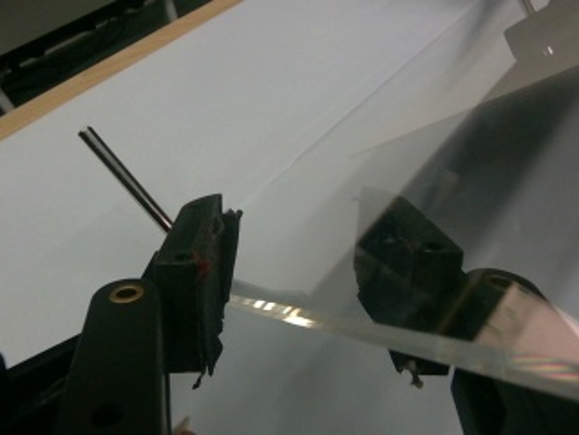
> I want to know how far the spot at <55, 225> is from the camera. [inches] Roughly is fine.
About 8 inches.
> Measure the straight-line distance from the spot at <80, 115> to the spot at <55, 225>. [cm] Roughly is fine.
About 10 centimetres.
